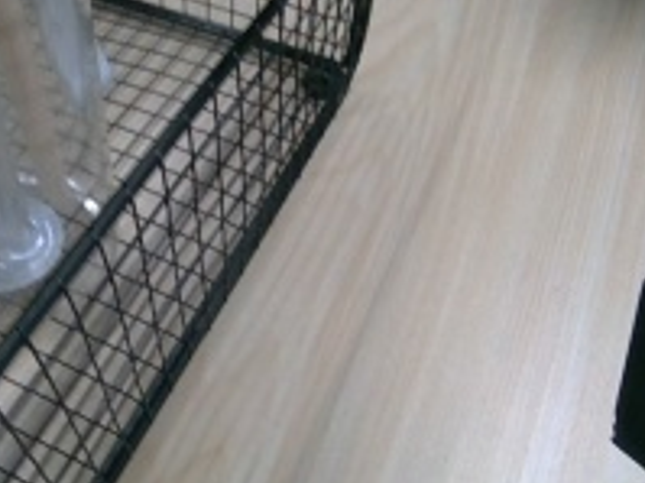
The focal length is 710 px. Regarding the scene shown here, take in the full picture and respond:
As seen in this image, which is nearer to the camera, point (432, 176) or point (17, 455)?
point (17, 455)

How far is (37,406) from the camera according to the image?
22.4 centimetres

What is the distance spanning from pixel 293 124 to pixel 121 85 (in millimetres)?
83

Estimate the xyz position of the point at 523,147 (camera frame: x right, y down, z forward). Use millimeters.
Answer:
(85, -40, 317)

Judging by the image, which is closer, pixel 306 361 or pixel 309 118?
pixel 306 361

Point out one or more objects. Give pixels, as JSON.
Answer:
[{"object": "mesh", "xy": [189, 222]}]

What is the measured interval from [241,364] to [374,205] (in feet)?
0.291

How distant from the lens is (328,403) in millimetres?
237

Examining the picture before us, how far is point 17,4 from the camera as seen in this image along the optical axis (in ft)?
0.459

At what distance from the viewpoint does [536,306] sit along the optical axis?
269 mm

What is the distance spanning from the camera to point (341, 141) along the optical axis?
310mm

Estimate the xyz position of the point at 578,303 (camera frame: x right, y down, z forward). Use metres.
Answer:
(0.093, 0.023, 0.272)

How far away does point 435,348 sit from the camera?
254mm

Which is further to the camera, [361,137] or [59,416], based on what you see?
[361,137]

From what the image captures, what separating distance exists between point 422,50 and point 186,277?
0.173 m

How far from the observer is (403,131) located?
317 mm

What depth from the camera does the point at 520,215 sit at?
294mm

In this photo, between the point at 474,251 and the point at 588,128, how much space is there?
3.56 inches
